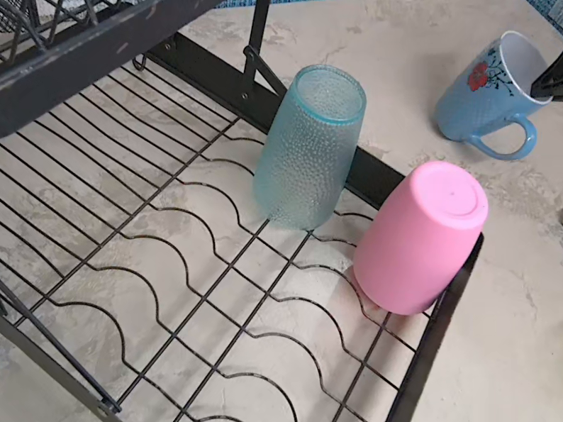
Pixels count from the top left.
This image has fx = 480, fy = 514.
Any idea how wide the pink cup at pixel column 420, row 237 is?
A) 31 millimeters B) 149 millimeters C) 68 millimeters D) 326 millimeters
C

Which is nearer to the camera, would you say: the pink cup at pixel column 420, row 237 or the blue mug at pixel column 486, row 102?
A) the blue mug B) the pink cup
B

